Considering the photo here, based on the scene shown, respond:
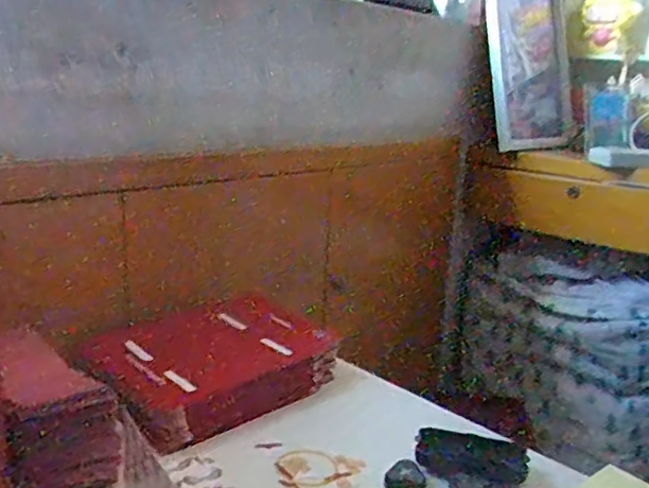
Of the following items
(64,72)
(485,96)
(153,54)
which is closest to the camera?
(64,72)

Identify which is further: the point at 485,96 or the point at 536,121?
the point at 536,121

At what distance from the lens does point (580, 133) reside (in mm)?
1502

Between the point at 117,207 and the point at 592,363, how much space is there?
43.22 inches

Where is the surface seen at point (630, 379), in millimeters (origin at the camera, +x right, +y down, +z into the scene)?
(708, 313, 1400)

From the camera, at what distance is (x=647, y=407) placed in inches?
53.83

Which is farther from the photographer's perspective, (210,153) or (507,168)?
(507,168)

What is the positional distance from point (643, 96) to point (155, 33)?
1.179m

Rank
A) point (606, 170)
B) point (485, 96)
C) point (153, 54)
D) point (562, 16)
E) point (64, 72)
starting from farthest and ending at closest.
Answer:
point (562, 16) > point (485, 96) > point (606, 170) > point (153, 54) > point (64, 72)

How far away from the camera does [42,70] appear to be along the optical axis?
28.35 inches

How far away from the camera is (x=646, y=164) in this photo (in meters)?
1.149

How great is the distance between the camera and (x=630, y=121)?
1.424 m

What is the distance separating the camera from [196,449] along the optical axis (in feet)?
2.064

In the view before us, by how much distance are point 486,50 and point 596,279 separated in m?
0.570

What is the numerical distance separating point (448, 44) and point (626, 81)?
50.1 centimetres

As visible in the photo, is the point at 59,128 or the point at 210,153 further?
the point at 210,153

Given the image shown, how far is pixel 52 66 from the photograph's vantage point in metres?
0.724

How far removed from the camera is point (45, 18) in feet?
2.299

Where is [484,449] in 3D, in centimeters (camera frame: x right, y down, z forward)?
(16.3, 21.0, 62.1)

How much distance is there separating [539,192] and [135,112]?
3.159 feet

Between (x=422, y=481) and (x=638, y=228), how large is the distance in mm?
942

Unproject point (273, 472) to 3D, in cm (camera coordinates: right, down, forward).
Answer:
(-5.1, 22.5, 60.1)

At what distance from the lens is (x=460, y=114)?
140.3 cm
